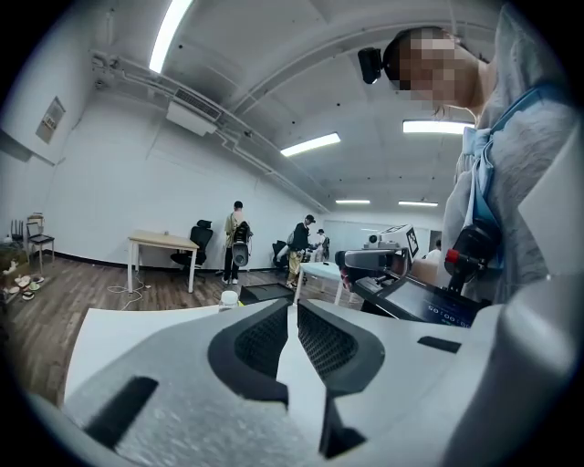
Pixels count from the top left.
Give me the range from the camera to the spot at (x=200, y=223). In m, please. 2.46 metres
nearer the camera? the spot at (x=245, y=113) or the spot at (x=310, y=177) the spot at (x=245, y=113)
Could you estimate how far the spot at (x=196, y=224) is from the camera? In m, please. 2.54 metres
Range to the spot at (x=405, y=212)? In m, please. 4.32 metres
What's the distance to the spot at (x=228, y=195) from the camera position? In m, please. 3.02 metres
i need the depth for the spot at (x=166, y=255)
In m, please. 2.11 metres
